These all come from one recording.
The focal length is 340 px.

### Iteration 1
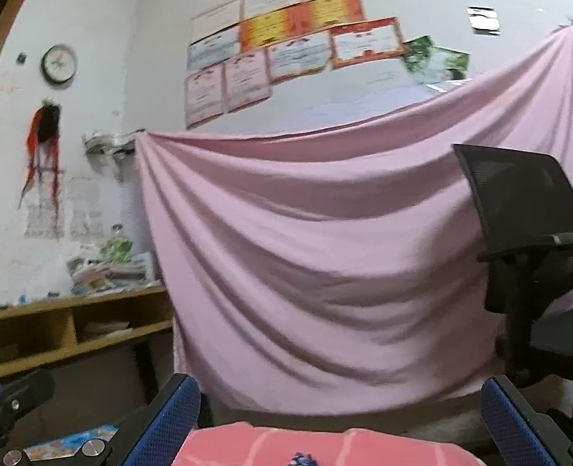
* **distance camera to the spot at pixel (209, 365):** 109.2 centimeters.
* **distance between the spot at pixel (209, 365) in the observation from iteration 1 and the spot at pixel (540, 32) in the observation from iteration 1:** 179.0 centimeters.
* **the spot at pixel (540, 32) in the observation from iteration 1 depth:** 86.5 centimeters.

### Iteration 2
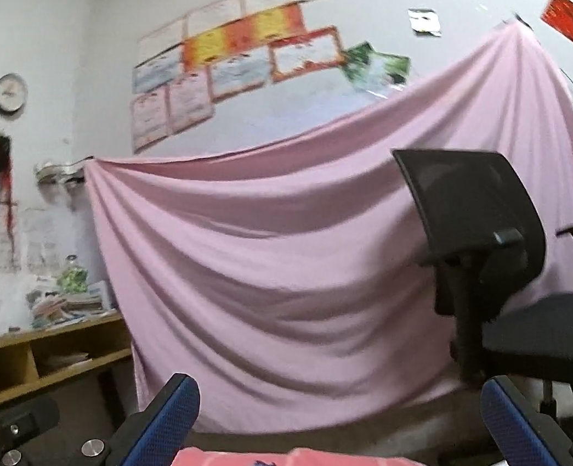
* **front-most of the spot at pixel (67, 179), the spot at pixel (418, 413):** The spot at pixel (418, 413).
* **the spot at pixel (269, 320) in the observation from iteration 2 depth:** 102.3 centimeters.
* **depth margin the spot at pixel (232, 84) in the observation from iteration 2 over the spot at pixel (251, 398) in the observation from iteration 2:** 23.6 centimeters.
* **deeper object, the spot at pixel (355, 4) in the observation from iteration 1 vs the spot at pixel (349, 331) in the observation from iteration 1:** The spot at pixel (355, 4) in the observation from iteration 1.
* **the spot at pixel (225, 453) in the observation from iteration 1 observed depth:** 32.9 centimeters.
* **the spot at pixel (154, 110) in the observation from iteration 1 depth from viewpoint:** 145.4 centimeters.
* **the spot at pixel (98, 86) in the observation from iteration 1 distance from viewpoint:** 138.1 centimeters.
